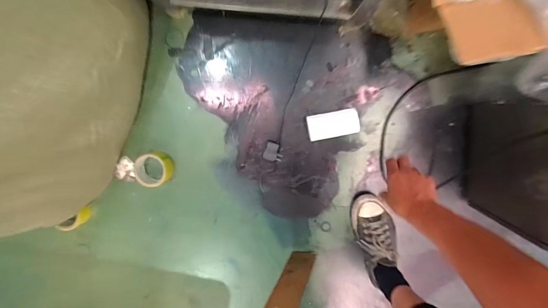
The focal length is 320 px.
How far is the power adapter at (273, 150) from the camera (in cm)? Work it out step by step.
Edge pixels: (271, 140), (271, 162)
Actual span ≈ 5.8 cm
Span in pixels = 162 - 140 = 22 px
Depth = focal length × actual span / span in pixels = 320 × 5.8 / 22 = 84.4 cm
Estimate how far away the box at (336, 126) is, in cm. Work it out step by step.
Edge pixels: (307, 129), (359, 119)
Actual span ≈ 13.9 cm
Span in pixels = √((359 - 307)² + (129 - 119)²) = 53 px
Depth = focal length × actual span / span in pixels = 320 × 13.9 / 53 = 83.9 cm
